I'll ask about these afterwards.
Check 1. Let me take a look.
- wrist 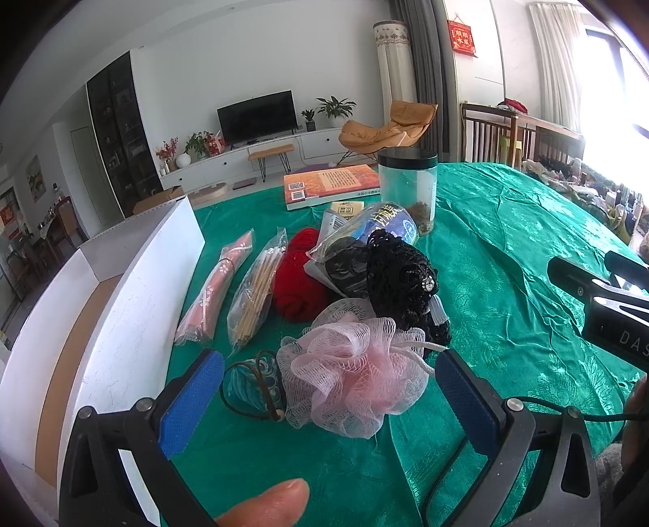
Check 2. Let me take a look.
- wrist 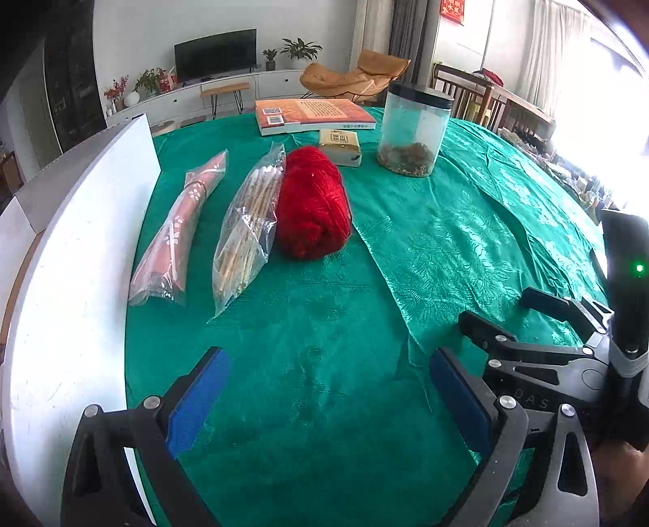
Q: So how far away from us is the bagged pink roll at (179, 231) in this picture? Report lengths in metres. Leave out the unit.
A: 0.167
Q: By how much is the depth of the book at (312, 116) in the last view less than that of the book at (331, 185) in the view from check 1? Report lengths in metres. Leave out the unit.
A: 0.122
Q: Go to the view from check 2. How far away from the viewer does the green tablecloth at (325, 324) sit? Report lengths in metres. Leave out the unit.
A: 0.166
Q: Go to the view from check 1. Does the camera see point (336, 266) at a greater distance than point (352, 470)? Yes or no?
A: yes
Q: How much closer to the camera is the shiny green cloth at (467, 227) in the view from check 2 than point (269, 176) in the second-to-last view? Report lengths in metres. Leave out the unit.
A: 2.285
